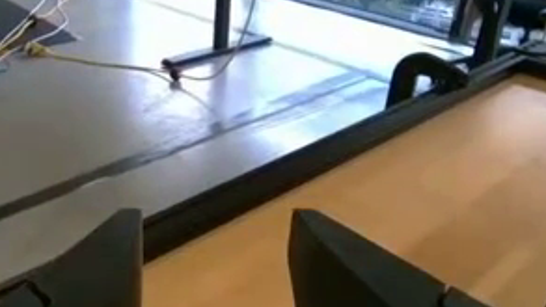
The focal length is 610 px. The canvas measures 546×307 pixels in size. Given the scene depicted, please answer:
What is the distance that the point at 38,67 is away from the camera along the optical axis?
2.901 meters

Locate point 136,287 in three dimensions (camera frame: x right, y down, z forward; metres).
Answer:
(-0.021, 0.020, 0.090)

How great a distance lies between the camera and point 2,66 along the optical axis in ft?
9.443

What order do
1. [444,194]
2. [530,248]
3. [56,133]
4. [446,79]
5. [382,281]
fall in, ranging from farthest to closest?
1. [56,133]
2. [446,79]
3. [444,194]
4. [530,248]
5. [382,281]

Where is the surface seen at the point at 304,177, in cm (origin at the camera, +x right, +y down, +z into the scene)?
(2.3, 1.9, 50.5)

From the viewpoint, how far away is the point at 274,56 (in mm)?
3370

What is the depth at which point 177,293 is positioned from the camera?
369 millimetres

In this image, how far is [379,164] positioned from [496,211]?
9.8 centimetres

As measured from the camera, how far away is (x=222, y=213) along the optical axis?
44.0 cm

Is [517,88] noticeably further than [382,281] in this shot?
Yes

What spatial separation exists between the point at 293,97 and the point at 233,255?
252.6 cm

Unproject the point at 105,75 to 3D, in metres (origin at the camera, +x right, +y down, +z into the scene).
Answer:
(-0.838, -0.390, 2.914)

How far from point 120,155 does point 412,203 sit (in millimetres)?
1864

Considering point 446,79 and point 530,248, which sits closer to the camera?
point 530,248

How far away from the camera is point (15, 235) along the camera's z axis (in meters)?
1.721

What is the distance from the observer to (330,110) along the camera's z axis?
2.816 m

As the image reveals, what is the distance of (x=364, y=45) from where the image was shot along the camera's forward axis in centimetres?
371.6

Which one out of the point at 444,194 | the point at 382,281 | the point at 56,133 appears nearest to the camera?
the point at 382,281

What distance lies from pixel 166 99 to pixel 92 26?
111.1 cm

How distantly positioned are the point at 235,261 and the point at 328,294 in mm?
319

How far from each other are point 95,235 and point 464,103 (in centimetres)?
64.7

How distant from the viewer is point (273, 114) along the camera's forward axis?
271.3 cm

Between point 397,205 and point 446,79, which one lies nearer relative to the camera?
point 397,205
